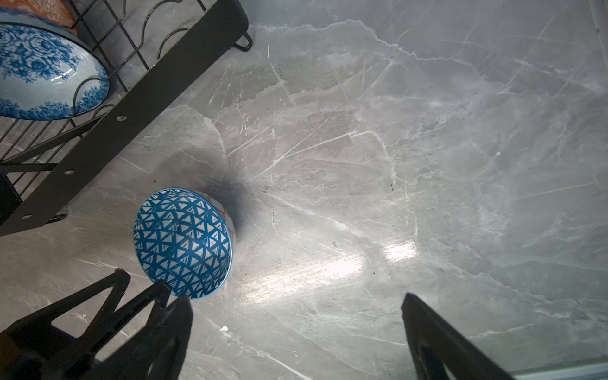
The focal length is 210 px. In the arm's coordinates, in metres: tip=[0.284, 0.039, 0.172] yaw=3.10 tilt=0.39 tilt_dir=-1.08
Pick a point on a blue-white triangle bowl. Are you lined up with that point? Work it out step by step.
Blue-white triangle bowl: pixel (182, 242)
Spot straight below the gripper: (322, 210)
Offset right in the picture ≈ -0.178 m
Offset up in the picture ≈ -0.042 m
Picture right, in the arm's axes = (cos(yaw), sin(yaw)) = (cos(3.10), sin(3.10)) = (-0.999, 0.042)
Picture up, in the arm's axes = (-sin(yaw), cos(yaw)) = (-0.042, -0.999)
Move = offset right · picture right + offset up · picture up = -0.178 · (-0.999, 0.042) + (-0.042) · (-0.042, -0.999) = (0.180, 0.034) m
Target = tip + move = (0.284, 0.039) + (0.180, 0.034) = (0.464, 0.073) m
Distance to move = √(0.180² + 0.034²) = 0.183 m
Lined up (within 0.02 m)? 0.183 ≥ 0.02, so no
